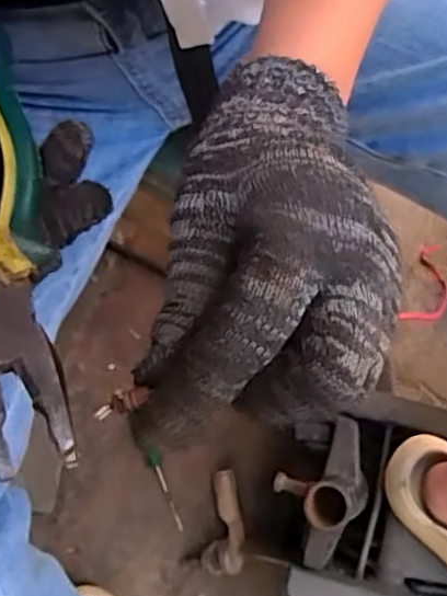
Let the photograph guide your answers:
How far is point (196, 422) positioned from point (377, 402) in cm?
53.6

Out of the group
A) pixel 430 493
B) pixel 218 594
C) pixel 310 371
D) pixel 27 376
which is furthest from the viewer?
pixel 218 594

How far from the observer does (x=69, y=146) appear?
30.0 cm

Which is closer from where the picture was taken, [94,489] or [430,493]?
[430,493]

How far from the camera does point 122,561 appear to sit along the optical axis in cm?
88.5

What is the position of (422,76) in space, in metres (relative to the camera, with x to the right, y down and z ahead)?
(0.135, -0.150, 0.437)

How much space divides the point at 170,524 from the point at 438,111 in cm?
62.8

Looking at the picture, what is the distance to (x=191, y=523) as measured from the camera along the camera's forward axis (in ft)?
2.875

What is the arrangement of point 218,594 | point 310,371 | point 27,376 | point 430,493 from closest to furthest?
1. point 310,371
2. point 27,376
3. point 430,493
4. point 218,594

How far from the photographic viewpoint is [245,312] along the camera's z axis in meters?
0.209

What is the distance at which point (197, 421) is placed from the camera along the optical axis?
215 mm

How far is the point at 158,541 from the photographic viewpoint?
88.1 centimetres

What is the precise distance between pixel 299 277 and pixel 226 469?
69.4cm

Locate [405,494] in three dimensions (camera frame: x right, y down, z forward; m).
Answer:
(0.182, 0.191, 0.694)

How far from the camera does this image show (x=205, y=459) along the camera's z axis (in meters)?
0.884

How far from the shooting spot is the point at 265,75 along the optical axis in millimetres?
258

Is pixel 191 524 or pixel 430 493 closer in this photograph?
pixel 430 493

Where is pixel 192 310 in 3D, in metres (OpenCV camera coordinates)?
(-0.009, 0.003, 0.228)

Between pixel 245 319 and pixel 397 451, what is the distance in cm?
55.1

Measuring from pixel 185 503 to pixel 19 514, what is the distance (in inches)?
12.82

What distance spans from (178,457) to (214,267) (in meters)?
0.696

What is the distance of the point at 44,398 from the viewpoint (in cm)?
25.9
